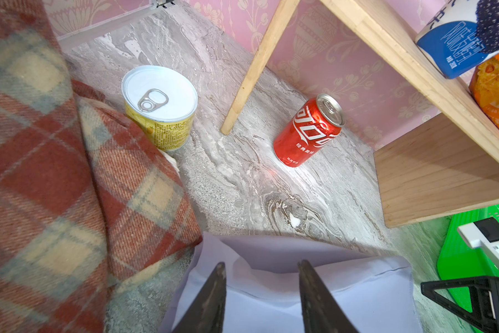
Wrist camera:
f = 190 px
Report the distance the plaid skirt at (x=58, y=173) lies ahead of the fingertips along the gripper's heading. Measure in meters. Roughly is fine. Approximately 0.05 m
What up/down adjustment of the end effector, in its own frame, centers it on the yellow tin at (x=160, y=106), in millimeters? Up: 48 mm
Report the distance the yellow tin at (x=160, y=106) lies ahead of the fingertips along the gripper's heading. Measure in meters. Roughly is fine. Approximately 0.14 m
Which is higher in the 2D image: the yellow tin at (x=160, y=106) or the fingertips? The yellow tin at (x=160, y=106)
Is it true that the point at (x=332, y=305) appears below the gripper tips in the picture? Yes
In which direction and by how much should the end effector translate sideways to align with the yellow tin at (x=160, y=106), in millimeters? Left: 112 mm
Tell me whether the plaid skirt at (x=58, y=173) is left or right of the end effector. Left
